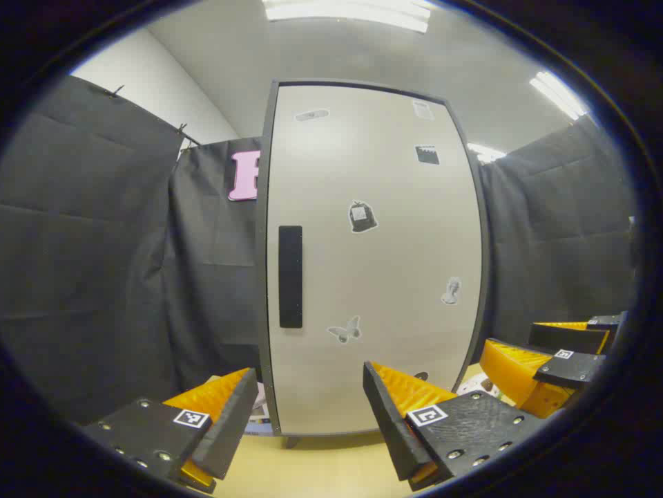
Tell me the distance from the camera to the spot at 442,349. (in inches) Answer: Depth: 13.1 inches.
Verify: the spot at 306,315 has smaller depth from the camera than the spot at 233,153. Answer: Yes
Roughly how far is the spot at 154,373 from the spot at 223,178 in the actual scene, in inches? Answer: My estimate is 46.9 inches.
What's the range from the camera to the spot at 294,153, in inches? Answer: Estimated at 12.6 inches.
